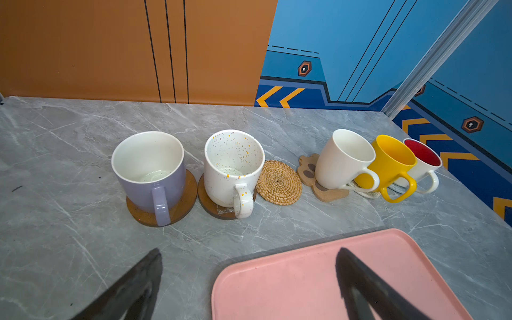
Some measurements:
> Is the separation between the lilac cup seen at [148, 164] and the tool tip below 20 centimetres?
no
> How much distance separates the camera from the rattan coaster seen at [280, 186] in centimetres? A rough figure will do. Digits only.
37
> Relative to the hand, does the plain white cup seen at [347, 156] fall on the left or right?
right
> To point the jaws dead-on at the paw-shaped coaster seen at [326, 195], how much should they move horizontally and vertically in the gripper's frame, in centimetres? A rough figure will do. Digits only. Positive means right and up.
17, -15
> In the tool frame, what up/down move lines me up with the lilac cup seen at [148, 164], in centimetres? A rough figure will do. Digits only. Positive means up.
-5
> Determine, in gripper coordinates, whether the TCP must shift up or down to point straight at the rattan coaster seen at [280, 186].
down
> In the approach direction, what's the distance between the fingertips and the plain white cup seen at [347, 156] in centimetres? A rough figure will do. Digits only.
21
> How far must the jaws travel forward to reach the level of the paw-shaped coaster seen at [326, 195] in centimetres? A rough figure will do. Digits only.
24
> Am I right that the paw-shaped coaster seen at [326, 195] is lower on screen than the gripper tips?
no
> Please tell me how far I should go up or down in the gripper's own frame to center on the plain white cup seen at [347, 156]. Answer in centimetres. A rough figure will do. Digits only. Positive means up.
-5
